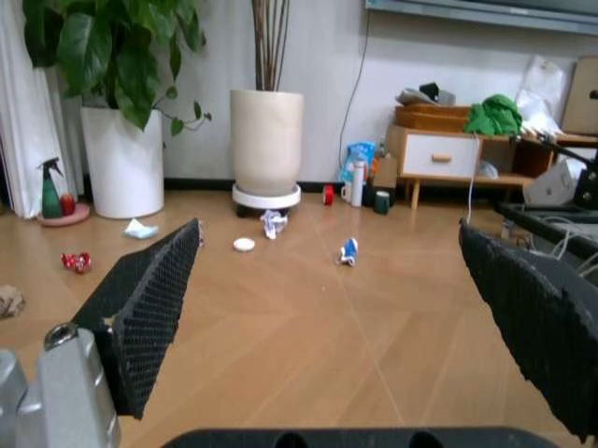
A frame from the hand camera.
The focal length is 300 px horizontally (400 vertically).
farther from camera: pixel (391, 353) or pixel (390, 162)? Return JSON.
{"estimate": "pixel (390, 162)"}
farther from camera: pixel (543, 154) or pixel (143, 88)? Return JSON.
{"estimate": "pixel (543, 154)"}
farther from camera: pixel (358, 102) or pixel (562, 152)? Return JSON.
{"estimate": "pixel (358, 102)"}
